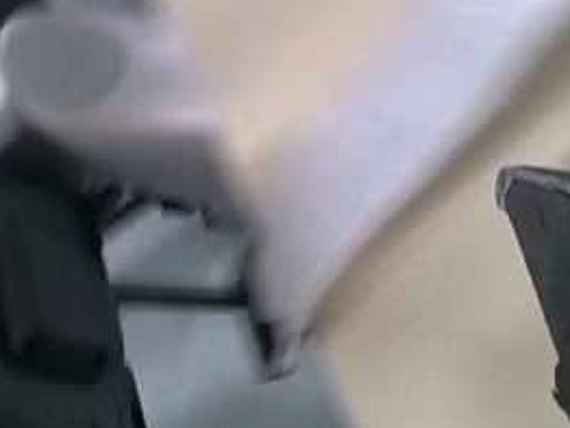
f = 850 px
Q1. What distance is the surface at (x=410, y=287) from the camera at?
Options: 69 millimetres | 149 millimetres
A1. 149 millimetres

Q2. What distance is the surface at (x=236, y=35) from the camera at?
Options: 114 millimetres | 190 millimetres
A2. 190 millimetres

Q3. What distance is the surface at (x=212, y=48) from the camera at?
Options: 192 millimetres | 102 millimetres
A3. 192 millimetres

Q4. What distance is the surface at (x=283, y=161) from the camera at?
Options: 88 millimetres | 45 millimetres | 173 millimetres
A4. 173 millimetres

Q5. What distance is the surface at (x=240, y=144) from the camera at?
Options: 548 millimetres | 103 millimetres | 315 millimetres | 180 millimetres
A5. 180 millimetres

